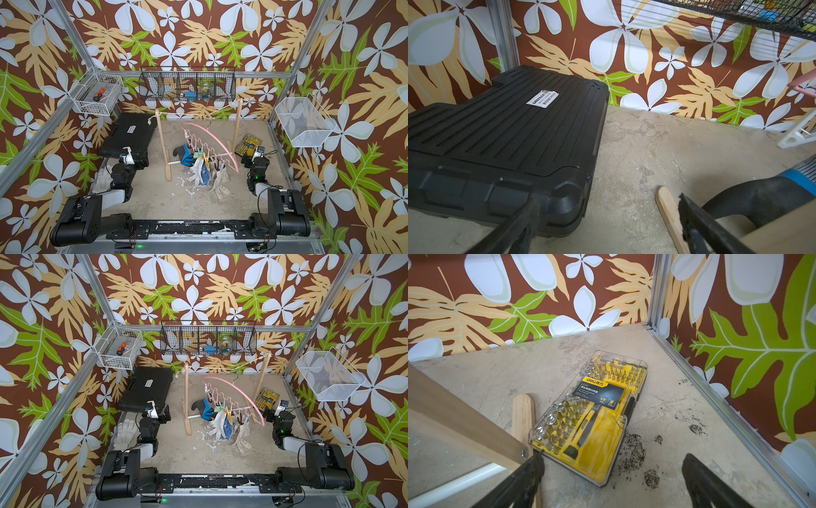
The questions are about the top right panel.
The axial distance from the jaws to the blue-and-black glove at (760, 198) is 6.2 centimetres.
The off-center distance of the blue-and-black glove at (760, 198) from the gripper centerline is 19.5 centimetres right.
